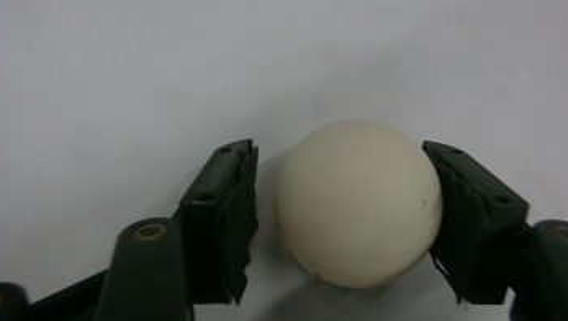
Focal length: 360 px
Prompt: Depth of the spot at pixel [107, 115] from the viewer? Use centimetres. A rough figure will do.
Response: 12 cm.

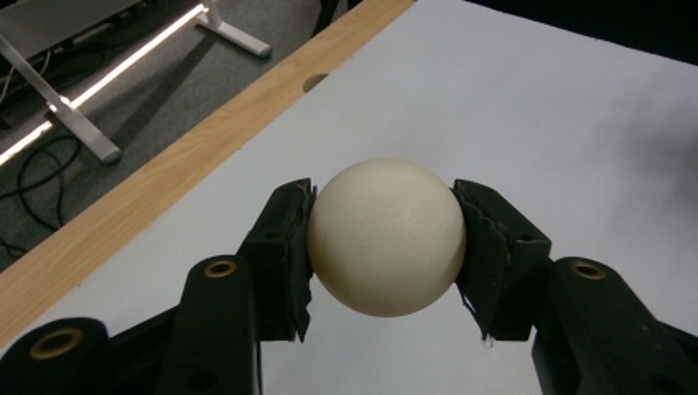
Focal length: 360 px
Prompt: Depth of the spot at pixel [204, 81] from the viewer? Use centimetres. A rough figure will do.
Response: 152 cm.

